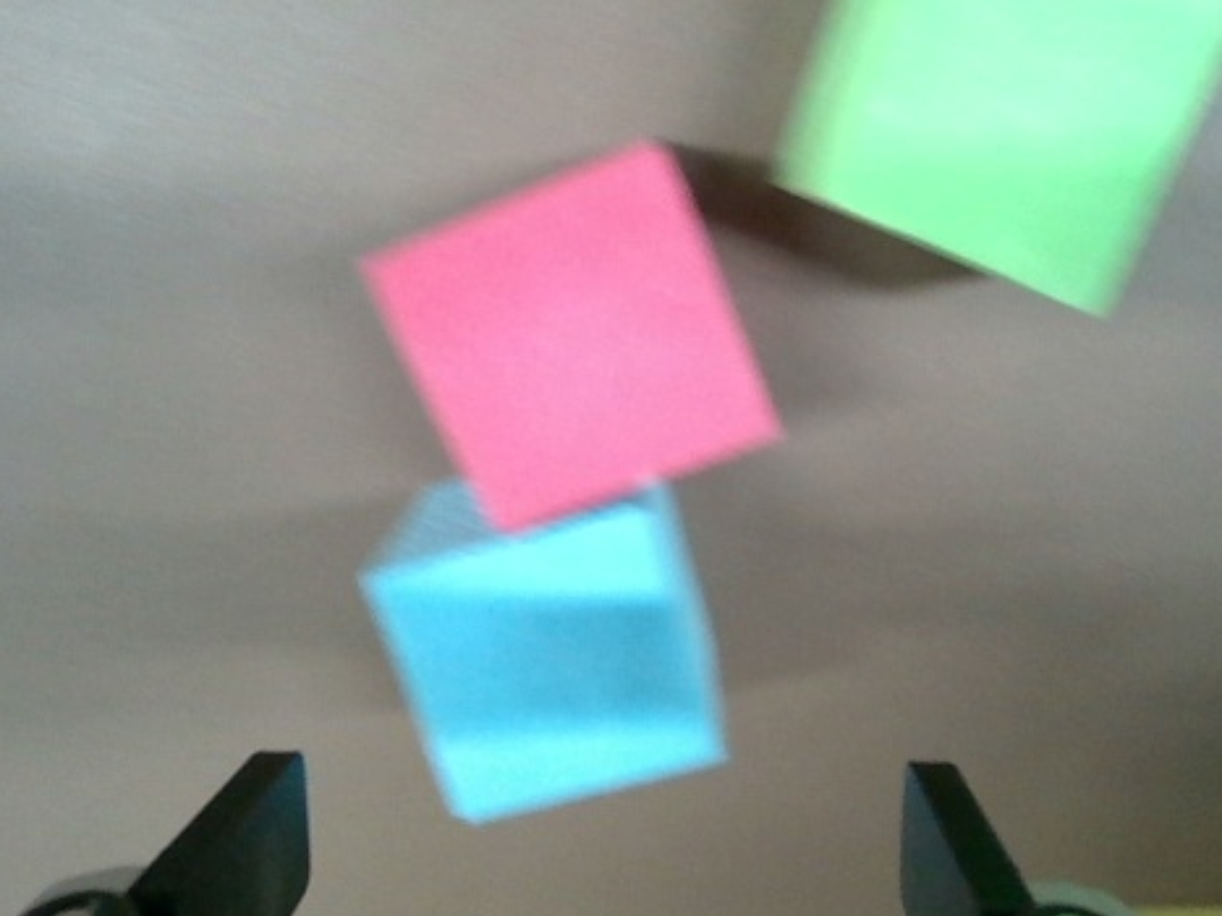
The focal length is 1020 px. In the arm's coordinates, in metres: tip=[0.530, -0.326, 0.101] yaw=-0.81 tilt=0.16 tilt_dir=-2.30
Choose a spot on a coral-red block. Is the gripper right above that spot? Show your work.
Coral-red block: pixel (571, 328)
Going straight down, the gripper lands at: (617, 669)
Offset right in the picture ≈ -0.007 m
Offset up in the picture ≈ 0.073 m
Picture right, in the arm's axes = (cos(yaw), sin(yaw)) = (cos(-0.81), sin(-0.81)) = (0.689, -0.724)
Picture up, in the arm's axes = (-sin(yaw), cos(yaw)) = (0.724, 0.689)
Move = offset right × picture right + offset up × picture up = -0.007 × (0.689, -0.724) + 0.073 × (0.724, 0.689) = (0.048, 0.055) m
Target = tip + move = (0.530, -0.326) + (0.048, 0.055) = (0.578, -0.271) m
Length of the move = √(0.048² + 0.055²) = 0.073 m
Lined up (within 0.02 m)? 0.073 ≥ 0.02, so no
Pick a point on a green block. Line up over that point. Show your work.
Green block: pixel (1008, 82)
Going straight down, the gripper lands at: (617, 669)
Offset right in the picture ≈ 0.074 m
Offset up in the picture ≈ 0.116 m
Picture right, in the arm's axes = (cos(yaw), sin(yaw)) = (cos(-0.81), sin(-0.81)) = (0.689, -0.724)
Picture up, in the arm's axes = (-sin(yaw), cos(yaw)) = (0.724, 0.689)
Move = offset right × picture right + offset up × picture up = 0.074 × (0.689, -0.724) + 0.116 × (0.724, 0.689) = (0.135, 0.026) m
Target = tip + move = (0.530, -0.326) + (0.135, 0.026) = (0.665, -0.300) m
Length of the move = √(0.135² + 0.026²) = 0.137 m
Lined up before moving (within 0.02 m)? 0.137 ≥ 0.02, so no
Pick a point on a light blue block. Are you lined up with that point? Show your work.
Light blue block: pixel (561, 658)
Going straight down, the gripper lands at: (617, 669)
Offset right in the picture ≈ -0.011 m
Offset up in the picture ≈ 0.003 m
Picture right, in the arm's axes = (cos(yaw), sin(yaw)) = (cos(-0.81), sin(-0.81)) = (0.689, -0.724)
Picture up, in the arm's axes = (-sin(yaw), cos(yaw)) = (0.724, 0.689)
Move = offset right × picture right + offset up × picture up = -0.011 × (0.689, -0.724) + 0.003 × (0.724, 0.689) = (-0.005, 0.010) m
Target = tip + move = (0.530, -0.326) + (-0.005, 0.010) = (0.525, -0.316) m
Length of the move = √((-0.005)² + 0.010²) = 0.011 m
Lined up (within 0.02 m)? 0.011 < 0.02, so yes
